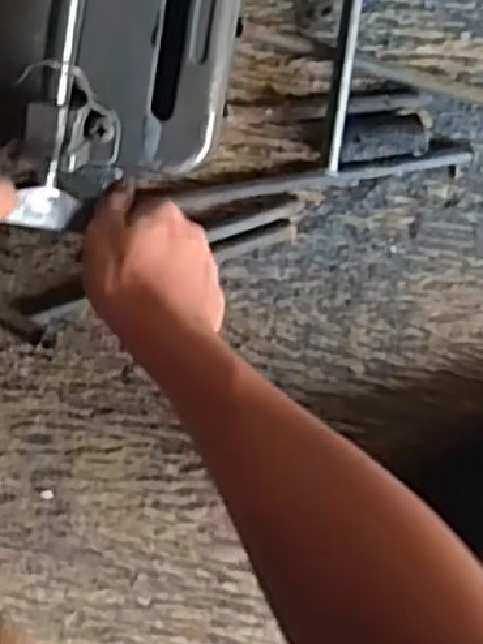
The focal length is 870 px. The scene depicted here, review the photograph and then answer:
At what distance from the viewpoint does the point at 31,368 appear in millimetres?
604

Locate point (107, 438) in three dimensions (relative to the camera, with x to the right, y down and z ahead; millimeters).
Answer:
(-95, 81, 626)

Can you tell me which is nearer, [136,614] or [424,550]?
[424,550]

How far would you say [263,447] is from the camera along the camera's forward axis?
375 mm

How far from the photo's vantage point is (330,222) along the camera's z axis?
0.590 m

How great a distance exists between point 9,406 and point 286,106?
0.282 metres

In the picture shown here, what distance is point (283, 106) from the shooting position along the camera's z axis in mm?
561

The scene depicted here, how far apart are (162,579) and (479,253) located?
12.67 inches

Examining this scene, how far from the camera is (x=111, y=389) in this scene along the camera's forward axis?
2.015 feet

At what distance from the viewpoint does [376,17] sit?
1.817 feet

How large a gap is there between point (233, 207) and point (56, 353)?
0.159m

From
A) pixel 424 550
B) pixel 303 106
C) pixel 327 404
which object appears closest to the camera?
pixel 424 550

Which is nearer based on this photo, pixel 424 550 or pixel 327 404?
pixel 424 550

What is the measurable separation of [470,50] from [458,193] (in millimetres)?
94

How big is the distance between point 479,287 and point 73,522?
32.7cm

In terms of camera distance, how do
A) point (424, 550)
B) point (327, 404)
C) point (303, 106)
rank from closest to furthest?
point (424, 550)
point (303, 106)
point (327, 404)

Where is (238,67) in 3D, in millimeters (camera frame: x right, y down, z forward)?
(-2, -167, 557)

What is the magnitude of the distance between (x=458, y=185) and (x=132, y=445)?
0.286m

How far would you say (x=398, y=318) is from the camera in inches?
24.10

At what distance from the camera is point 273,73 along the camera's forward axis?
22.05 inches

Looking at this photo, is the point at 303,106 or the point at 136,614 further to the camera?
the point at 136,614

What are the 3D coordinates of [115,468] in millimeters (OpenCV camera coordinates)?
(-90, 102, 633)

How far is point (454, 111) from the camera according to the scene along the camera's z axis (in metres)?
0.574
